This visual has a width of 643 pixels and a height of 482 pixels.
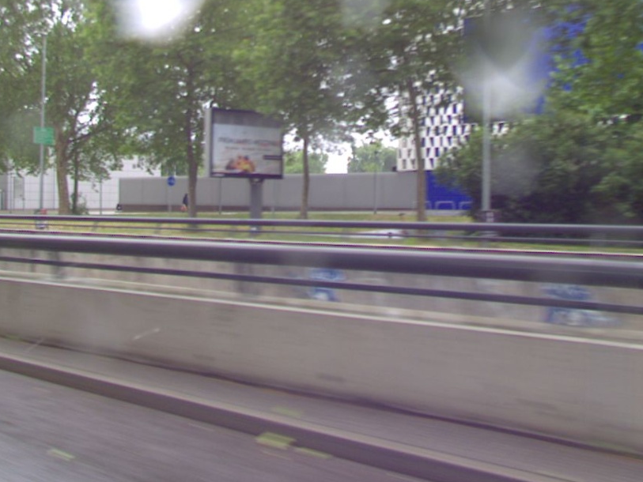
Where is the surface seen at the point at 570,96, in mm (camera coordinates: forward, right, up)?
(36251, 11459, 6498)

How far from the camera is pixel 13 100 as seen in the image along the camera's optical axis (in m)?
52.8

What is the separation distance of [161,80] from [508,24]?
58.3 feet

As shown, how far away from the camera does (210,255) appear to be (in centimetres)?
1692

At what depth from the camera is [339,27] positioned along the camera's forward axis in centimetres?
2622

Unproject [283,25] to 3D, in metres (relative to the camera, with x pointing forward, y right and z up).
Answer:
(26.64, -1.30, 7.18)

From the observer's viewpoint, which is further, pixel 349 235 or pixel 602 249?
pixel 349 235

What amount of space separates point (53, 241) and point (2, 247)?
93.0 inches

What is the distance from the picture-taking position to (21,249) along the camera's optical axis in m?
21.3

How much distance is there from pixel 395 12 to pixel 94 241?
14332mm

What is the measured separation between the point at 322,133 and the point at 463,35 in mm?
23704

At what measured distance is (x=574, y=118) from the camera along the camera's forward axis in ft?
117

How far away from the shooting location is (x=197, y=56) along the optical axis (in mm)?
36903

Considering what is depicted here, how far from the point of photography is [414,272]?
546 inches

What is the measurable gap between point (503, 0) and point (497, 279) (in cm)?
1701

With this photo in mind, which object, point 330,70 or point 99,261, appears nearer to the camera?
point 99,261

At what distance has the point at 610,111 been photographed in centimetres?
3714

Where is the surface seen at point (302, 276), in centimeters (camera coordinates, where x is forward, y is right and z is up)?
(1544, -37, -68)

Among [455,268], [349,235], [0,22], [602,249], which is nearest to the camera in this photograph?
[602,249]

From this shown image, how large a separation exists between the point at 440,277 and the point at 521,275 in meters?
1.43

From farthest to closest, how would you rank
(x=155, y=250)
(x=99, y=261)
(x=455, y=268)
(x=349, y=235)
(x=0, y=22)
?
1. (x=0, y=22)
2. (x=99, y=261)
3. (x=155, y=250)
4. (x=349, y=235)
5. (x=455, y=268)

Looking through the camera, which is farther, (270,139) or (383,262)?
(270,139)

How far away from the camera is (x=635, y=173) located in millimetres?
34991
